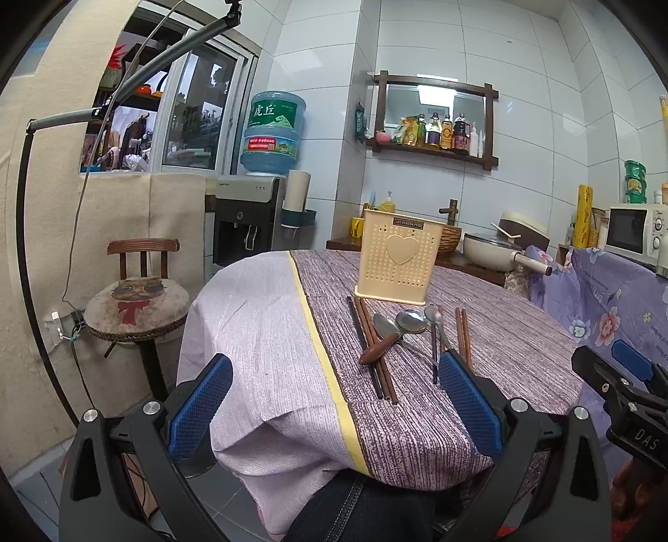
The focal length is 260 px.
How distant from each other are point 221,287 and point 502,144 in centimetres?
155.0

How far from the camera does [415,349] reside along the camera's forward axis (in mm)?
291

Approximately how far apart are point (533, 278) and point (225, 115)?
1520mm

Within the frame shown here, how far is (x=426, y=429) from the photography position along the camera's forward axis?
167 millimetres

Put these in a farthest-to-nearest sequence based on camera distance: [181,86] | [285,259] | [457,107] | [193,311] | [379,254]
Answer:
[457,107] → [181,86] → [285,259] → [379,254] → [193,311]

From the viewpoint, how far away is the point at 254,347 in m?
0.255

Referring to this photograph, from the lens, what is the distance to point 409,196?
4.450 feet

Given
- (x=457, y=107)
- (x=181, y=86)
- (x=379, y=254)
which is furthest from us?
(x=457, y=107)

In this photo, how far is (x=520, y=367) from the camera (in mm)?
254

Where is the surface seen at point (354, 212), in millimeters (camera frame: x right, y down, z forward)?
(108, -378, 1395)

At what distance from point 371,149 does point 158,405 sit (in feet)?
5.100

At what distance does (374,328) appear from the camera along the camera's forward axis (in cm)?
32.4

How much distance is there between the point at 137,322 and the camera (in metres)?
0.426

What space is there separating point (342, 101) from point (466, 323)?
1.105 metres

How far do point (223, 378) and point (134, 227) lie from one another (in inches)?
35.55

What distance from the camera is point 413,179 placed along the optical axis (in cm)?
132.6

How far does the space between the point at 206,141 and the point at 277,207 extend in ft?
1.700

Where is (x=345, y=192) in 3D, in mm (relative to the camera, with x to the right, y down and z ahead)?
(54, -433, 1214)

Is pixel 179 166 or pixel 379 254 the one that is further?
pixel 179 166

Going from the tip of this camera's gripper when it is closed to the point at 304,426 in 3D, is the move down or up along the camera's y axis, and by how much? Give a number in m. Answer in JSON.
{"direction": "down", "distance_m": 0.076}

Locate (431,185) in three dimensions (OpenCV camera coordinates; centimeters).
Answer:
(53.9, -53.2, 129.9)

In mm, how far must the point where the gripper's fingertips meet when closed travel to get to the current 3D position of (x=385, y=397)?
109

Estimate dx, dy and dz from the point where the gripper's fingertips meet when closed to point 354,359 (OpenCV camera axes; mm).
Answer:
(20, 49, 129)

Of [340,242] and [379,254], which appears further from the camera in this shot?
[340,242]

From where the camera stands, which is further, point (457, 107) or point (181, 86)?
point (457, 107)

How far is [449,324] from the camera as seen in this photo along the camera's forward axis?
1.222 feet

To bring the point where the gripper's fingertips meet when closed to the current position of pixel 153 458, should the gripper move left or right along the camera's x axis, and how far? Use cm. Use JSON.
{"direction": "left", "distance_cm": 4.7}
